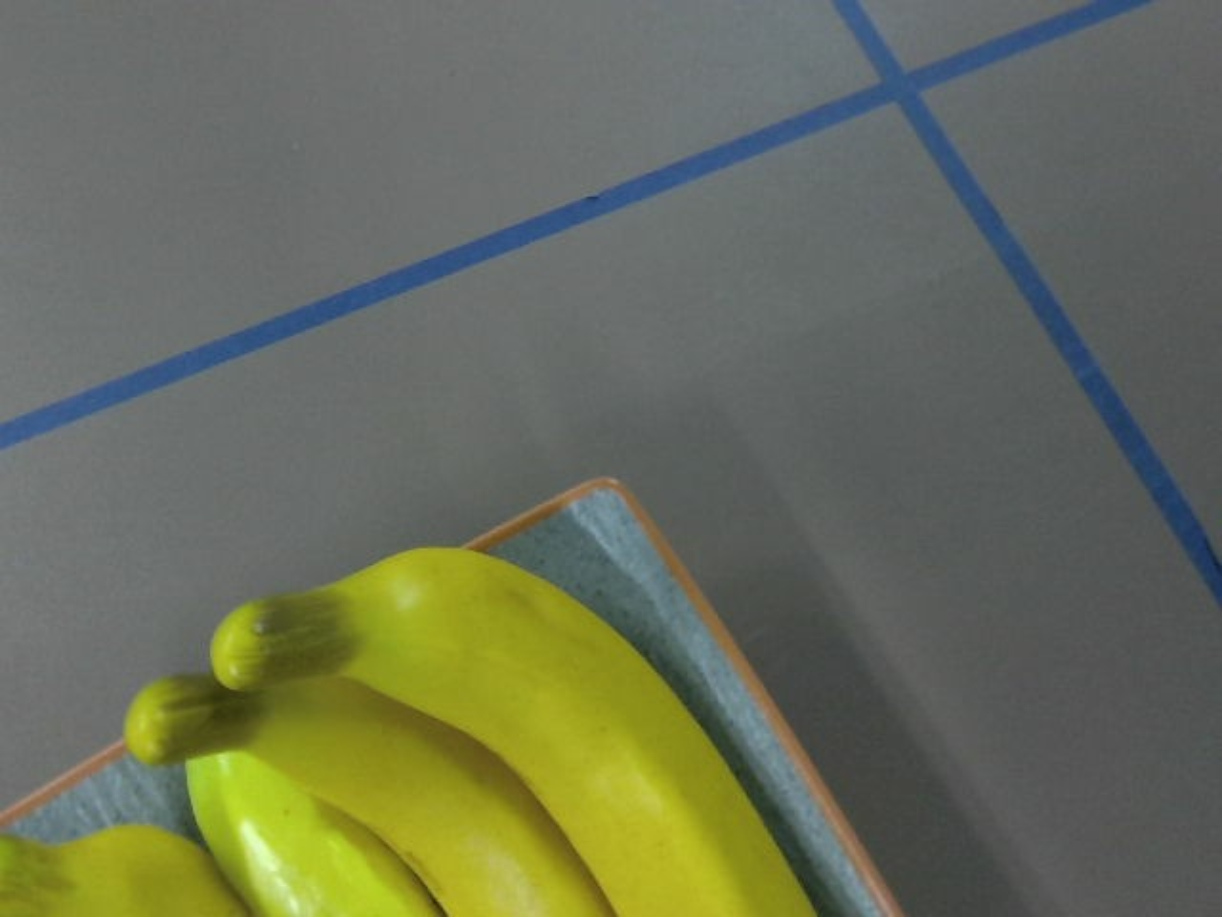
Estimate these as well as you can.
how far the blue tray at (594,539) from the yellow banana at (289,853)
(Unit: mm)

110 millimeters.

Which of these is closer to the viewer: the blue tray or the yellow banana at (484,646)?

The yellow banana.

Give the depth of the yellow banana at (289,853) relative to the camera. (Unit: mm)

216 millimeters.

